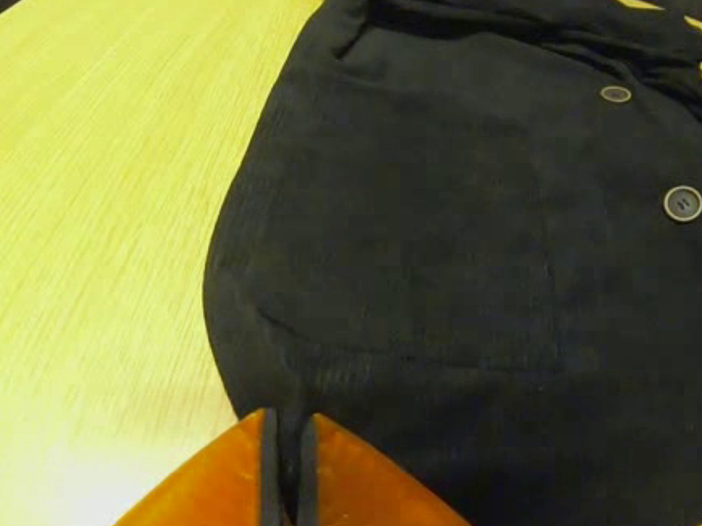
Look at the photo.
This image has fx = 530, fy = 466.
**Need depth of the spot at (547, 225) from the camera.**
0.214 m.

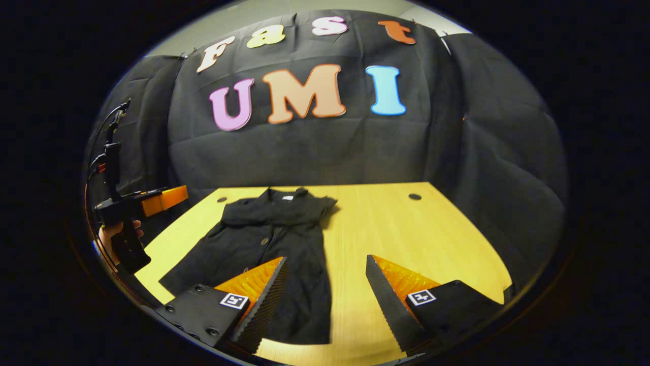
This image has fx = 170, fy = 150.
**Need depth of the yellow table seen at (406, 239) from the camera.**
0.373 m.

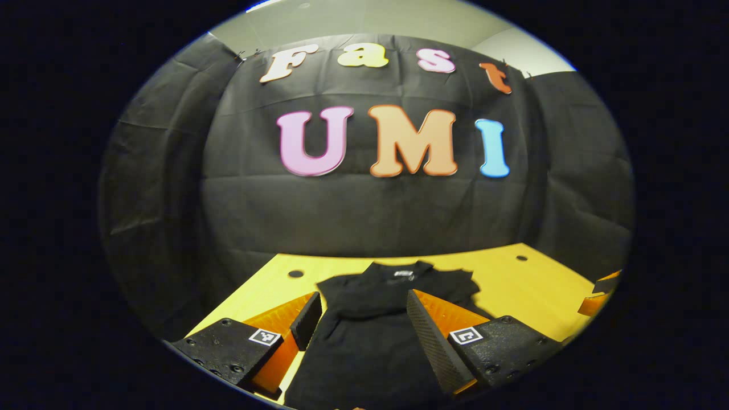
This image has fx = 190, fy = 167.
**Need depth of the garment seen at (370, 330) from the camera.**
0.256 m.

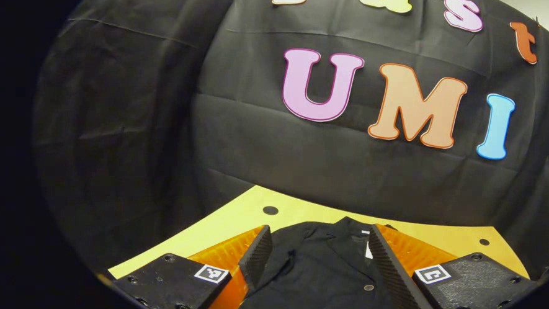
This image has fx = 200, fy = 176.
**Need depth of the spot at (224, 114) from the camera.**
0.821 m.

